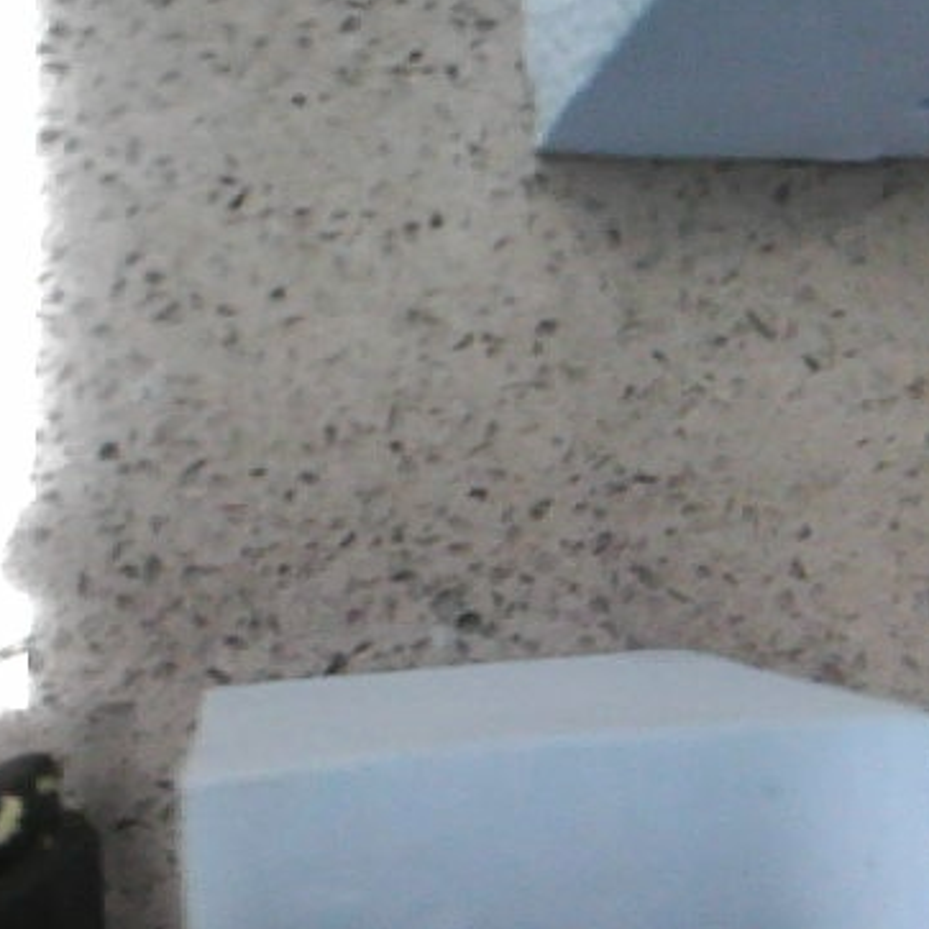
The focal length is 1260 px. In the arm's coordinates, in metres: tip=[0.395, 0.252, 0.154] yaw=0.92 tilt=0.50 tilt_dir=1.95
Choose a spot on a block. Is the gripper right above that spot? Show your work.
Block: pixel (789, 34)
Spot straight below the gripper: (497, 838)
Error right in the picture ≈ 0.027 m
Error up in the picture ≈ 0.075 m
Picture right, in the arm's axes = (cos(yaw), sin(yaw)) = (cos(0.92), sin(0.92)) = (0.606, 0.796)
Picture up, in the arm's axes = (-sin(yaw), cos(yaw)) = (-0.796, 0.606)
Move = error right × picture right + error up × picture up = 0.027 × (0.606, 0.796) + 0.075 × (-0.796, 0.606) = (-0.043, 0.067) m
New position = tip + move = (0.395, 0.252) + (-0.043, 0.067) = (0.352, 0.319) m
Length of the move = √((-0.043)² + 0.067²) = 0.080 m
Lined up (within 0.02 m)? 0.080 ≥ 0.02, so no
